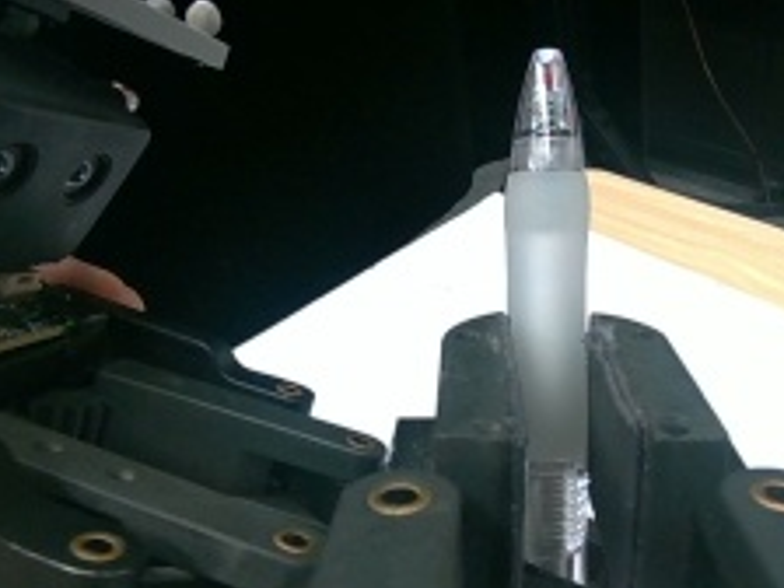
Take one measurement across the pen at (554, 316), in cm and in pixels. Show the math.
True span ≈ 1.3 cm
Endpoints: (509, 316), (586, 316)
Span in pixels = 586 − 509 = 77 px
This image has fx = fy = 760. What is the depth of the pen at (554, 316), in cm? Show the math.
Depth = focal length × true span ÷ span in pixels = 760 × 1.3 ÷ 77 = 12.8 cm
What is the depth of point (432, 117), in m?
1.275
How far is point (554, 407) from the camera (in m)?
0.127
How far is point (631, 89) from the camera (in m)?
1.606
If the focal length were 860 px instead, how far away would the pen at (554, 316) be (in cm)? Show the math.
Depth = focal length × true span ÷ span in pixels = 860 × 1.3 ÷ 77 = 14.5 cm
